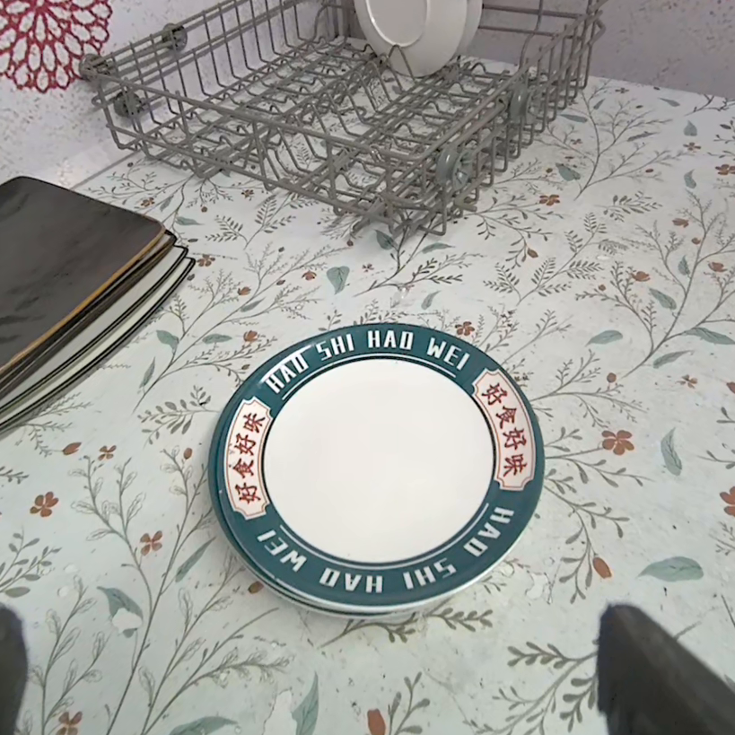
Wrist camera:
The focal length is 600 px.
would the round printed plate near (379, 441) be more than 30 cm across
No
From where the camera stands, is the dish rack near (253, 90) or the round printed plate near (379, 441) closer?
round printed plate
